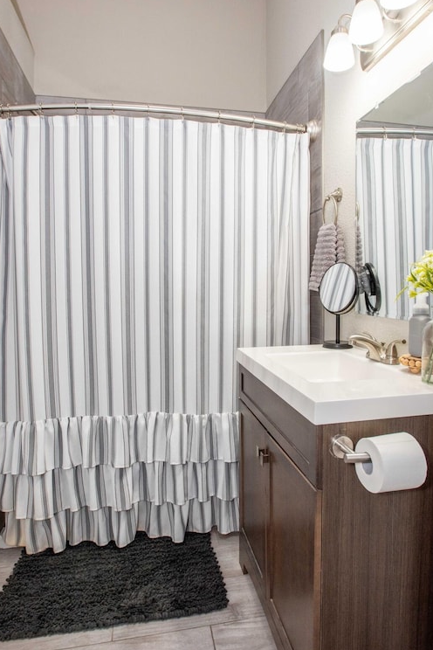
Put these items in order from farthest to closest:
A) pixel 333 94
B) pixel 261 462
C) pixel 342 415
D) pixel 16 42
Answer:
pixel 16 42
pixel 333 94
pixel 261 462
pixel 342 415

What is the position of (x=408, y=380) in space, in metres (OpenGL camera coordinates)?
(0.51, -0.14, -1.12)

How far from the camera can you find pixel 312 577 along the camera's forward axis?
38.8 inches

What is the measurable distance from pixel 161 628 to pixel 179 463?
58cm

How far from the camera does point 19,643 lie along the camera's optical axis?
4.72 ft

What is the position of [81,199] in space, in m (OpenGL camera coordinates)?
(-0.56, 0.53, -1.78)

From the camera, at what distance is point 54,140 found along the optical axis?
174 centimetres

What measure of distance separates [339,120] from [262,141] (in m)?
0.34

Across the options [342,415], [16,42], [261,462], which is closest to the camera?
[342,415]

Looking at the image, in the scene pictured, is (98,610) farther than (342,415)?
Yes

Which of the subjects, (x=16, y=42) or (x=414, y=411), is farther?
(x=16, y=42)

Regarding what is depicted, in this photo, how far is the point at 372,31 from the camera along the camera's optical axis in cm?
134

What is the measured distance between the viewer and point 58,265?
1.79 metres

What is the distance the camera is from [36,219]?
1.76 metres

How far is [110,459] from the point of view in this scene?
73.4 inches

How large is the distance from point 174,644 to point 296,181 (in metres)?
1.84

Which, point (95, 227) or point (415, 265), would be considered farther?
point (95, 227)

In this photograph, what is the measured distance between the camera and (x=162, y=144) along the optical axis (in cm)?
181

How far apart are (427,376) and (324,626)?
0.62 m

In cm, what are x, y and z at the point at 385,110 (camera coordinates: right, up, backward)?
(57, 72, -140)

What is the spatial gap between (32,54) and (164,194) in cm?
144

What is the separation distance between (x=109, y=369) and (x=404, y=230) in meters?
1.28

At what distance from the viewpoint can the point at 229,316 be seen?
1.90 m
